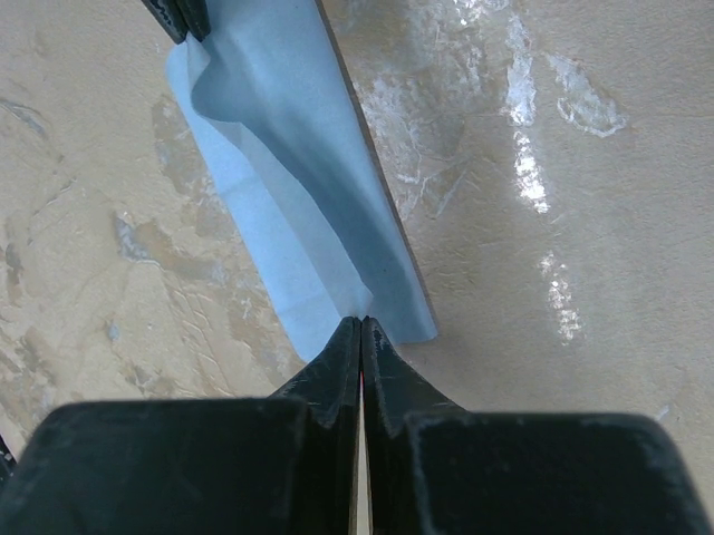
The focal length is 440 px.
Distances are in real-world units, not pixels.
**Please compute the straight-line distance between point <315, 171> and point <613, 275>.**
Straight line: 11 cm.

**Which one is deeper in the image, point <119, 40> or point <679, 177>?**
point <119, 40>

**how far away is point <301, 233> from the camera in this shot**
That's 17 cm.

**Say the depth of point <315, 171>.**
Maybe 16 cm.

